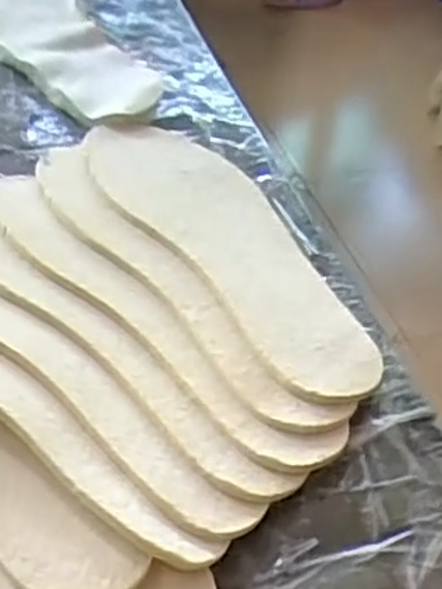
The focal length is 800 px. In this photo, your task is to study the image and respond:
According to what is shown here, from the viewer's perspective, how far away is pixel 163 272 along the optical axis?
0.469m

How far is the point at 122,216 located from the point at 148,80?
0.162m

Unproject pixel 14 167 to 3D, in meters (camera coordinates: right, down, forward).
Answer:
(-0.143, -0.086, 0.568)

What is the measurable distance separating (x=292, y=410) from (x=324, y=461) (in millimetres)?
32

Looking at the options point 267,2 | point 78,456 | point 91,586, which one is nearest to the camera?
point 91,586

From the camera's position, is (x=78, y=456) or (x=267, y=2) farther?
(x=267, y=2)

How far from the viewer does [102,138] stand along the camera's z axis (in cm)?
56.2

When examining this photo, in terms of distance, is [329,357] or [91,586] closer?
[91,586]

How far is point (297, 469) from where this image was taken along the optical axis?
0.384 m

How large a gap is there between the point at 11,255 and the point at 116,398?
4.54 inches

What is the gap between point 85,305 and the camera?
43.8 centimetres

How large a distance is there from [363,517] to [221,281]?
0.519ft

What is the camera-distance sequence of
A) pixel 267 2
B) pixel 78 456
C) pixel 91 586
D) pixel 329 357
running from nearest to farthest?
1. pixel 91 586
2. pixel 78 456
3. pixel 329 357
4. pixel 267 2

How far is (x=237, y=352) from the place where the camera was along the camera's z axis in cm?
42.7

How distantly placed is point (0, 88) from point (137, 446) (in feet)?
1.160

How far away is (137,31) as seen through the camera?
2.244ft

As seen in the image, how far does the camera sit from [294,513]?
0.379 meters

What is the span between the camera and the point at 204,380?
0.416m

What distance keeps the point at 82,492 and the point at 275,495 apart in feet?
0.307

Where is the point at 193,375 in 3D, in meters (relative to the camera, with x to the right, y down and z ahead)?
(-0.015, 0.043, 0.418)

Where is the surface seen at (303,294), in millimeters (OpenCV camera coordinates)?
(47, 2, 475)

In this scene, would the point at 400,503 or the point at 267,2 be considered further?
the point at 267,2

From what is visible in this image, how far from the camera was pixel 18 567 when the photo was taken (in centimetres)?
32.1
